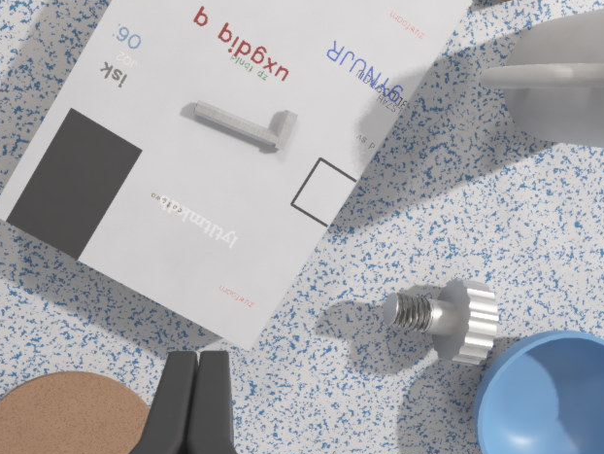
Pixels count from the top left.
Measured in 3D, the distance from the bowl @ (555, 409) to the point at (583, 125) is 19.9 centimetres.
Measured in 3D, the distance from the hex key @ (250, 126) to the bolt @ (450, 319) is 15.3 centimetres.
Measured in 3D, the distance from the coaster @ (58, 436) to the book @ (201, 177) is 17.6 centimetres.
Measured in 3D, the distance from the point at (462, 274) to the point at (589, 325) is 9.5 centimetres.
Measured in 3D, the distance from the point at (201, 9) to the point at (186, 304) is 14.4 centimetres.
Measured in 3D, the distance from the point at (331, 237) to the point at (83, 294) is 14.2 centimetres.
